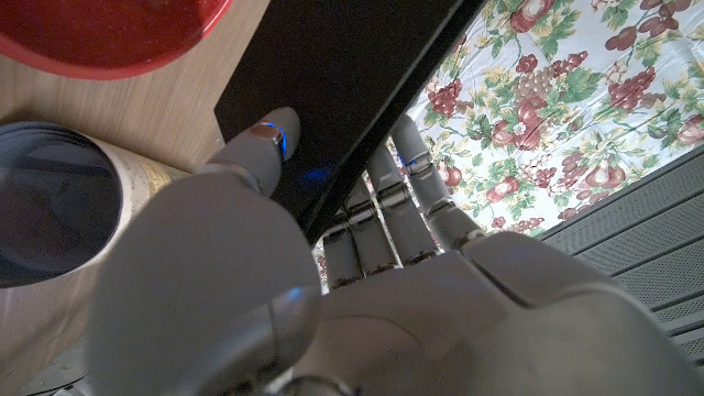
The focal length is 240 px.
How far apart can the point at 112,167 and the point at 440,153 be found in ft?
2.382

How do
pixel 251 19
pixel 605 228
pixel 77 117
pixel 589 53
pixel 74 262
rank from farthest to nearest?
pixel 605 228, pixel 589 53, pixel 251 19, pixel 77 117, pixel 74 262

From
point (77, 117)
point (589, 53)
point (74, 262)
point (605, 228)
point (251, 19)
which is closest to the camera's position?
point (74, 262)

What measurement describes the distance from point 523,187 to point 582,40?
13.70 inches

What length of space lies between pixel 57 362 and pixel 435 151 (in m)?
1.210

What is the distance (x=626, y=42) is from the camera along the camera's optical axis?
56.1 centimetres

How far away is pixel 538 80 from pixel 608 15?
0.159 meters

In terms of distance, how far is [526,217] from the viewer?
2.537 ft

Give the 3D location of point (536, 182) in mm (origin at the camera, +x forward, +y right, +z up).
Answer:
(722, 551, 67)

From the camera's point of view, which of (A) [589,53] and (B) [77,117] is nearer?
(B) [77,117]

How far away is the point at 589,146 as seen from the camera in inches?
25.92

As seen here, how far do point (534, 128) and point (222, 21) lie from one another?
29.62 inches

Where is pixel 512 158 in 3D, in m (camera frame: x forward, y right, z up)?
(0.708, 0.471, 0.127)

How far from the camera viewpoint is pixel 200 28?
18.7cm

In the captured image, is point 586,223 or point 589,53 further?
point 586,223

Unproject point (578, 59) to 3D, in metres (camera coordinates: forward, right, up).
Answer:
(0.592, 0.553, 0.326)

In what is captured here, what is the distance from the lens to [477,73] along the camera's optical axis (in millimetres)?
642

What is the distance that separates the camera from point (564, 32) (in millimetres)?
577

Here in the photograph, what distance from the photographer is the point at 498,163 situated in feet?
2.367

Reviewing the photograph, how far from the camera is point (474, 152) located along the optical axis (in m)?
0.722

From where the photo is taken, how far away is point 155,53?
17.8 centimetres

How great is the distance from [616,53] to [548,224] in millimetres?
429

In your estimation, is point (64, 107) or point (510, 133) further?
point (510, 133)
